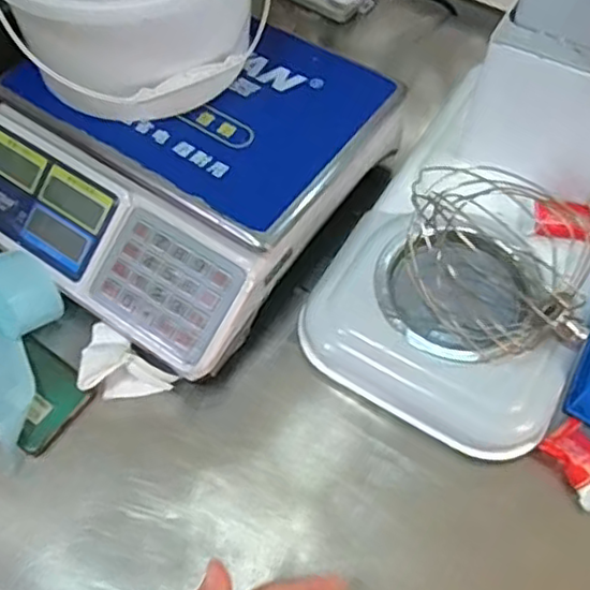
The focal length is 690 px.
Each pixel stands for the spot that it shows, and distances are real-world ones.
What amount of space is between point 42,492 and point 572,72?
53.9cm

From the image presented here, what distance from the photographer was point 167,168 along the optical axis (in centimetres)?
58.1

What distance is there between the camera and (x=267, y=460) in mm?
576

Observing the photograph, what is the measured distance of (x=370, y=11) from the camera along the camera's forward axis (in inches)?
34.36

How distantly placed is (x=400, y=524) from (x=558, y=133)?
1.149 ft

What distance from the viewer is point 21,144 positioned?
619mm

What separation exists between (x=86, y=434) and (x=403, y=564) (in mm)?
275

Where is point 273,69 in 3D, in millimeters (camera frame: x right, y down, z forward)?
(-21, -213, 638)

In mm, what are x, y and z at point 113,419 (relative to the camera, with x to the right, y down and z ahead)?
(-157, 107, 590)

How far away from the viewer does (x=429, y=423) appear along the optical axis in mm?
585

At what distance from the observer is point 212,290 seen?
559 millimetres

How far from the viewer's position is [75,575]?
0.525m

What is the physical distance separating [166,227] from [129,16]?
0.170 metres

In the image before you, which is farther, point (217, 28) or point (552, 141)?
point (552, 141)

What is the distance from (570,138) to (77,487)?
0.504m

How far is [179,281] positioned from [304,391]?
5.70 inches

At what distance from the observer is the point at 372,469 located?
0.569m

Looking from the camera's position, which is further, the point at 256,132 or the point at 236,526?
the point at 256,132

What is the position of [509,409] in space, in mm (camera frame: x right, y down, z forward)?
(168, 90, 562)

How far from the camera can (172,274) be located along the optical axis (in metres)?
0.568
